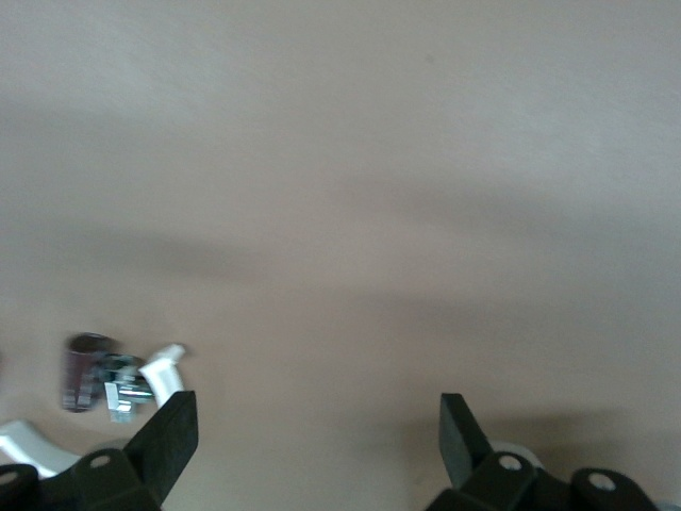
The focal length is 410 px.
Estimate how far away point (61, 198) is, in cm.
31.4
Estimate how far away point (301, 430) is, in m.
0.386
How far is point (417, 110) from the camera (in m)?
0.301
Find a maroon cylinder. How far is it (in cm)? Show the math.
Location: (86, 348)
Opposite edges: (74, 411), (91, 334)
Size in pixels = sqrt((91 - 74)**2 + (411 - 334)**2) = 79 px
Real size ~ 6.6 cm
Depth = focal length * real size / size in pixels = 410 * 6.6 / 79 = 34.3 cm
